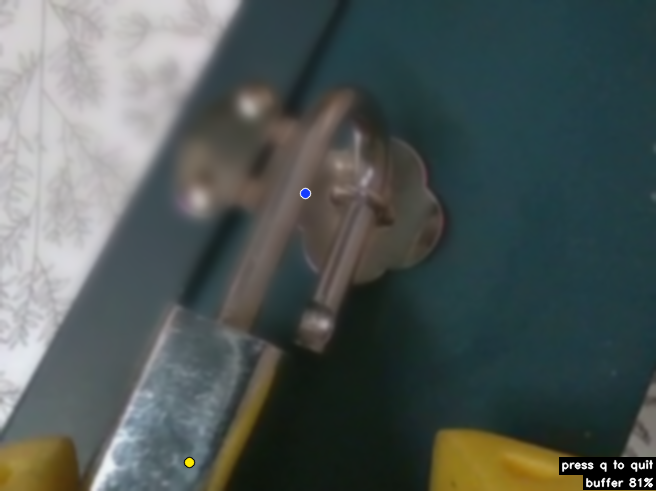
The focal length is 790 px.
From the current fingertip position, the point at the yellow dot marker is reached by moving 1cm to the left, 1cm up and 1cm back.
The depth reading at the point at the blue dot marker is 10cm.
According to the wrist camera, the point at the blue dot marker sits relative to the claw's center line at 3cm up.
